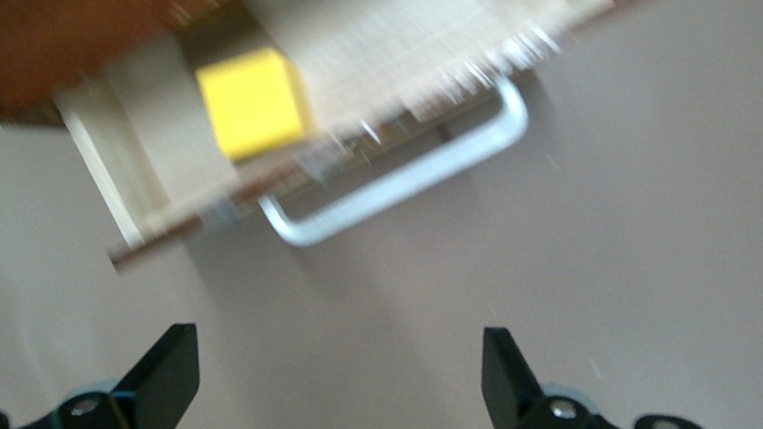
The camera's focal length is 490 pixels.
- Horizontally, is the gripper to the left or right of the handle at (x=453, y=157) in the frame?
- Left
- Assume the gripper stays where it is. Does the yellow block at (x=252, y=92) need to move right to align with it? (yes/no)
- Yes
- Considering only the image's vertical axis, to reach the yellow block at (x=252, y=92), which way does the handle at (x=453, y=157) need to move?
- Up
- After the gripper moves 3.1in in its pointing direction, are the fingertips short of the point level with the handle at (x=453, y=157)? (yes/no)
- Yes
